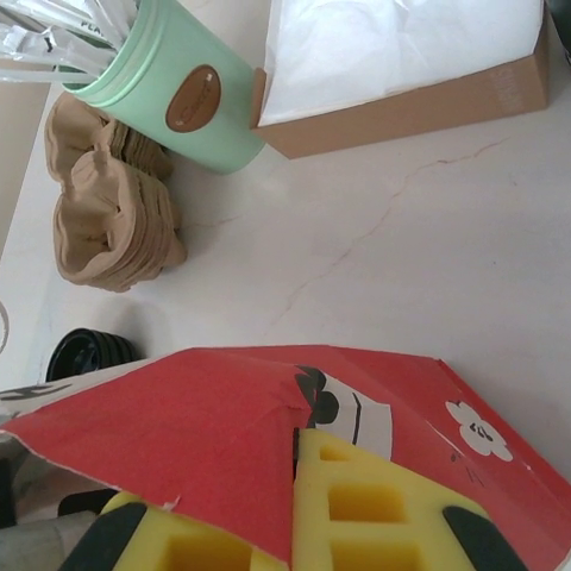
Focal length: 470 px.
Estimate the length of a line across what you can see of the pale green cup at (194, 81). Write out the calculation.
True size ≈ 9.7 cm
Endpoints: (148, 135), (225, 47)
Apparent size = √((225 - 148)² + (135 - 47)²) = 117 px
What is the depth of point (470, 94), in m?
0.296
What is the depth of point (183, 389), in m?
0.086
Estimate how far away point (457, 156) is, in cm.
32.8
